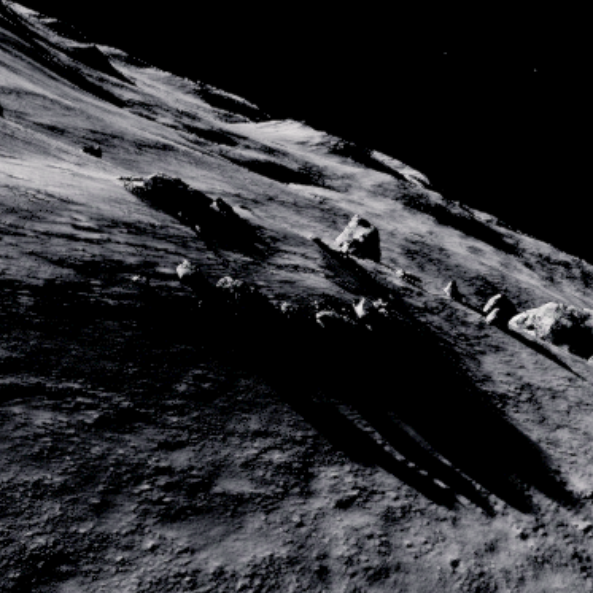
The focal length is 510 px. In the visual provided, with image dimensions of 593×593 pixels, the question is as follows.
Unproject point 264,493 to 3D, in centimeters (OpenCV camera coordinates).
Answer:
(-61, 426, 1087)

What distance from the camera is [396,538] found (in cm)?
1109

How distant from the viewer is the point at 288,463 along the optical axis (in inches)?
482

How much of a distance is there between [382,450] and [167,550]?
7.47 meters

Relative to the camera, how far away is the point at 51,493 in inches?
341

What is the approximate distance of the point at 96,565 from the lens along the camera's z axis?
25.8ft

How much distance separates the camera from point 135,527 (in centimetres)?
879

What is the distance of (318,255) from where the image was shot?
28.2 m

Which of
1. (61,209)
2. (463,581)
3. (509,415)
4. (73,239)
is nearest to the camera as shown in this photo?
(463,581)

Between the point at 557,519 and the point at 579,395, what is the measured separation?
54.8 feet

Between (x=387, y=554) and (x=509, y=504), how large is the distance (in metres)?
5.92

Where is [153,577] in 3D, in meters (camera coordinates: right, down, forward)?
(-2.15, 4.38, 8.00)

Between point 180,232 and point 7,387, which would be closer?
point 7,387

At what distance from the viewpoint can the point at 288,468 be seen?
12063 millimetres

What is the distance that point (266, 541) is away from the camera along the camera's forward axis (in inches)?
378

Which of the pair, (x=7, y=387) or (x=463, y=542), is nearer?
(x=7, y=387)

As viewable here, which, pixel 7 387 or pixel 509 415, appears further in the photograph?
pixel 509 415

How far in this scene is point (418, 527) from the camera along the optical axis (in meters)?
11.8

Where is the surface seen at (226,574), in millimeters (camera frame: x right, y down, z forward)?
(-1121, 4715, 8551)

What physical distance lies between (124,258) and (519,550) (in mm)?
14783

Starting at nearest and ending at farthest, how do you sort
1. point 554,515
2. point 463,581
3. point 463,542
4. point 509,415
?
point 463,581, point 463,542, point 554,515, point 509,415

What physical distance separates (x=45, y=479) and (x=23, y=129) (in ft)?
85.5

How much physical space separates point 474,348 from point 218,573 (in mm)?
22914
